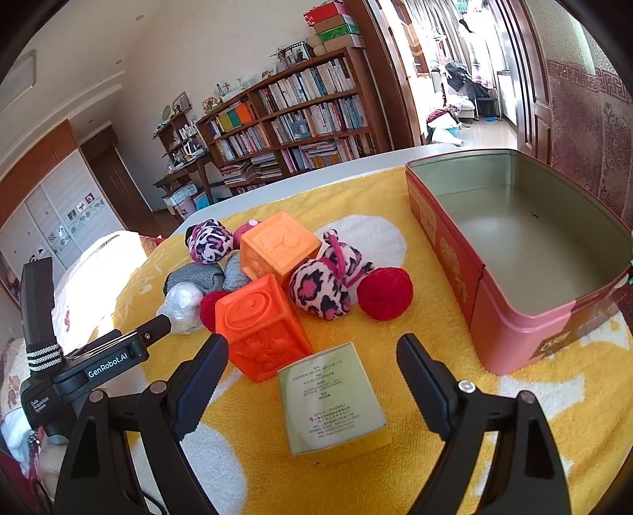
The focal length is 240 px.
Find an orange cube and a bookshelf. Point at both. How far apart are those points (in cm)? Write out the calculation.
Orange cube: pixel (280, 244), depth ≈ 21.3 cm
Bookshelf: pixel (370, 126), depth ≈ 120.0 cm
Offset in the image plane ≈ 89.1 cm
Depth offset = 120.0 − 21.3 = 98.7 cm
Distance = √(offset in the image plane² + depth offset²) = √(89.1² + 98.7²) = 133.0 cm
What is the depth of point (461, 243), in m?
0.137
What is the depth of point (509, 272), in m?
0.158
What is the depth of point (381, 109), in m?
1.220
